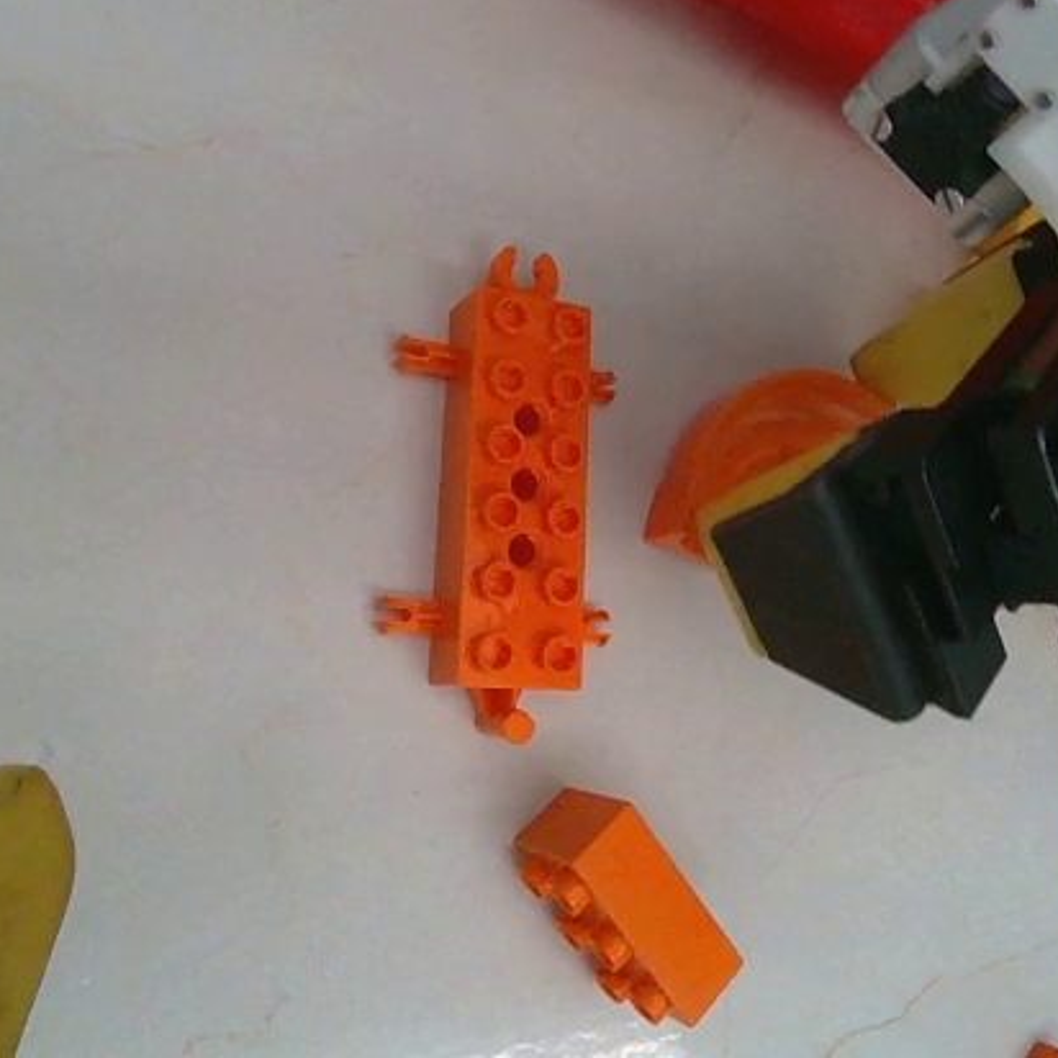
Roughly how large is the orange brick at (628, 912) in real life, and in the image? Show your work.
Actual size ~ 5.6 cm
Edges: (550, 804), (702, 1014)
Size in the image = sqrt((702 - 550)**2 + (1014 - 804)**2) = 259 px
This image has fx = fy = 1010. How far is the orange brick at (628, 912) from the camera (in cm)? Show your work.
Distance = focal length * actual size / size in the image = 1010 * 5.6 / 259 = 21.8 cm
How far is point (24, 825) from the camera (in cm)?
8.8
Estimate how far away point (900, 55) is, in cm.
18.3
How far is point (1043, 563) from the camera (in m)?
0.184
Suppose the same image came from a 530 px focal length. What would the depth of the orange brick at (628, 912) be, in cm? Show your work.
Distance = focal length * actual size / size in the image = 530 * 5.6 / 259 = 11.5 cm
